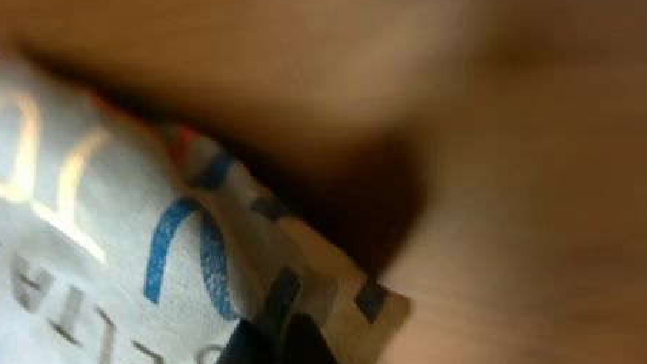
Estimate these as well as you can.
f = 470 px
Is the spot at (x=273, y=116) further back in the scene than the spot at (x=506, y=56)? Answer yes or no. yes
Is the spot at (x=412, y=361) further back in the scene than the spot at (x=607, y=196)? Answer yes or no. yes
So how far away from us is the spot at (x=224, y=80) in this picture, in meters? 0.152 m
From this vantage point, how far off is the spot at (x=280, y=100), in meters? 0.149 m
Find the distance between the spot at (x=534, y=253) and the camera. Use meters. 0.144 m
